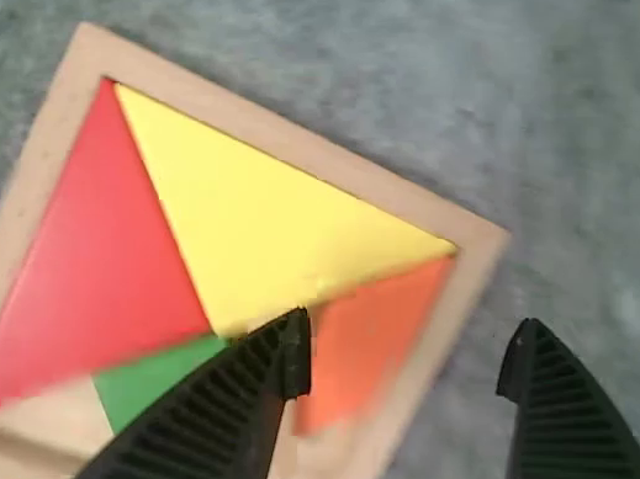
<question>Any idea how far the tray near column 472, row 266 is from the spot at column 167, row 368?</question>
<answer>Straight line: 3.4 inches.</answer>
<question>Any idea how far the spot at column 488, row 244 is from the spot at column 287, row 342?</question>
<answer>Straight line: 2.7 inches.</answer>
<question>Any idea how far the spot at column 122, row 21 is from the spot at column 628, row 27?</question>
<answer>Straight line: 5.4 inches.</answer>
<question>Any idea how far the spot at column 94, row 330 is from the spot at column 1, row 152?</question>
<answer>Straight line: 2.0 inches.</answer>
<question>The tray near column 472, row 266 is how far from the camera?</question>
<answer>Depth: 6.0 inches.</answer>
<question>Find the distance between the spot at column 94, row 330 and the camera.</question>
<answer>Close to 5.8 inches.</answer>
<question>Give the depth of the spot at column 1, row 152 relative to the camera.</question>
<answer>Maybe 5.7 inches.</answer>
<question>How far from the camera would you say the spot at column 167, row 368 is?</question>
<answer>5.9 inches from the camera.</answer>
